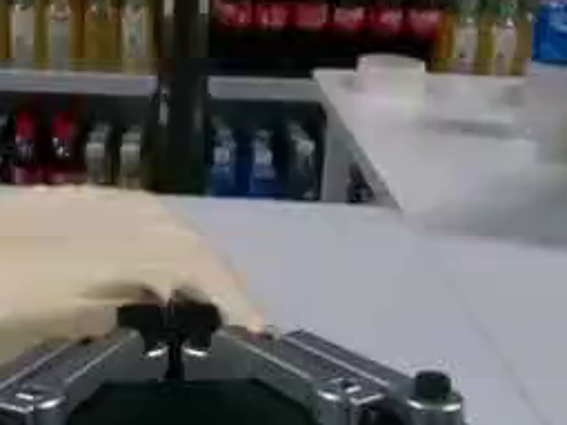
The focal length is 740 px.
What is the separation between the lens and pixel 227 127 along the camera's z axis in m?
1.607

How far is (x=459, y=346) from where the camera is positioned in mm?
506

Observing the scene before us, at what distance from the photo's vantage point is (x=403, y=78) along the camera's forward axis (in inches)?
44.77

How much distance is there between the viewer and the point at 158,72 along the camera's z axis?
1386 millimetres

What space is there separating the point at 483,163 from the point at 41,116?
0.959 m

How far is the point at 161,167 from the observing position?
1386 mm

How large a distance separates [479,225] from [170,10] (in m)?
0.754

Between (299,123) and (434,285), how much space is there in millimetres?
1049

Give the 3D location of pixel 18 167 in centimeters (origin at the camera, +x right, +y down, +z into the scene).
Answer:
(-52.8, -8.7, 140.5)

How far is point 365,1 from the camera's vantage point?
141.3 centimetres

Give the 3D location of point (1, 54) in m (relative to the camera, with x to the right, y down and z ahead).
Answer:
(-0.546, -0.305, 1.344)

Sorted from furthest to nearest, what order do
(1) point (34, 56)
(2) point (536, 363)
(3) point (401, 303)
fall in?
(1) point (34, 56) > (3) point (401, 303) > (2) point (536, 363)

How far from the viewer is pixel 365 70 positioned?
1143mm

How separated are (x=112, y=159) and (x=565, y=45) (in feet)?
2.849

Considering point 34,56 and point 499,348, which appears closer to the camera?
point 499,348

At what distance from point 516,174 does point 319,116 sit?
0.813 metres

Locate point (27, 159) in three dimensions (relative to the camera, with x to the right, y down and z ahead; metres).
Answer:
(-0.507, -0.104, 1.399)

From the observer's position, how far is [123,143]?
1478 mm

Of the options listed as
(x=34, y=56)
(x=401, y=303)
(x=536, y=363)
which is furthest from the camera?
(x=34, y=56)

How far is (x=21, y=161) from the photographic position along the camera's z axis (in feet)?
4.602

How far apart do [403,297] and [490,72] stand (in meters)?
1.025
